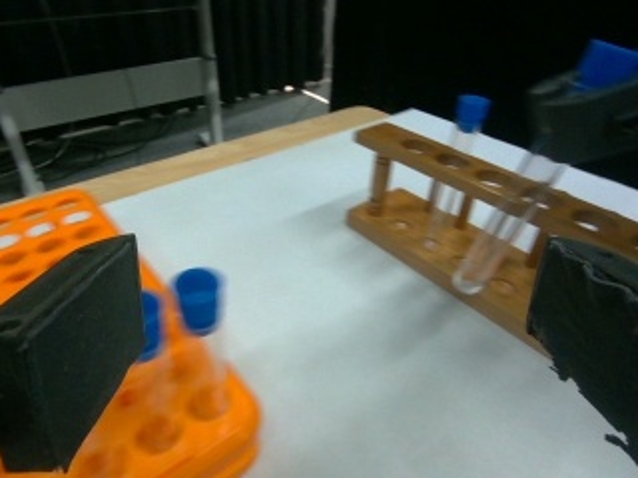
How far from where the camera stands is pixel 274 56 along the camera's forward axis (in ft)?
7.738

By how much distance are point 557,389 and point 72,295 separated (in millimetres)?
266

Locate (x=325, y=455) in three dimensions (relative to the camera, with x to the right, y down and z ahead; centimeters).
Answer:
(0.3, 10.7, 21.3)

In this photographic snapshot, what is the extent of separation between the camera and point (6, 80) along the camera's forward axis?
1.600 m

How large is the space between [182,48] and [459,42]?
1.405 m

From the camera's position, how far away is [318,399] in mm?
238

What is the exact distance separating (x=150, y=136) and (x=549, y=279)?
2133 mm

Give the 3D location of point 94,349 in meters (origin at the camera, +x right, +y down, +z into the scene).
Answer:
(-0.037, 0.018, 0.070)

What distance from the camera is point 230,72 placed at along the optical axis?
2.233 m

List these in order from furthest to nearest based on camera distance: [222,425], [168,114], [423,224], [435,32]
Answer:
[168,114], [435,32], [423,224], [222,425]

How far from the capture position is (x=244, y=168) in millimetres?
455

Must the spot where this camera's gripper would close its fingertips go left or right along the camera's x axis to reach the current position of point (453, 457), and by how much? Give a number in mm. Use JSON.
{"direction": "right", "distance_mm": 63}

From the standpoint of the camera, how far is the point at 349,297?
0.303m

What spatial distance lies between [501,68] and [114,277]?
3.823ft

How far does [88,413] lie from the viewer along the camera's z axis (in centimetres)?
6.9

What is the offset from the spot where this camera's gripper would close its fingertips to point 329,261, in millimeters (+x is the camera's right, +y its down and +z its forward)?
(5, 10, 221)

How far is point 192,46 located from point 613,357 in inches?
90.07

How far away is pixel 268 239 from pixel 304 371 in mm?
131

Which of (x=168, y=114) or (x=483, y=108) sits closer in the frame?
(x=483, y=108)

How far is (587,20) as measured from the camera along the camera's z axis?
87.1 centimetres

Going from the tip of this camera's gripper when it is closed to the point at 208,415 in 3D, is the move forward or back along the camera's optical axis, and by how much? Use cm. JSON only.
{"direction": "forward", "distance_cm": 6.1}

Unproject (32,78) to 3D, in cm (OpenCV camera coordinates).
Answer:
(-113.4, -63.7, 164.4)

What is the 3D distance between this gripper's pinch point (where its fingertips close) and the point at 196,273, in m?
0.053

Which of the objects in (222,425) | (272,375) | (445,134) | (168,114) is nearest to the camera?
(222,425)

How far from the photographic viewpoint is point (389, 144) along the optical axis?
309 mm

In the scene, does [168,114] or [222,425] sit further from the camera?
[168,114]
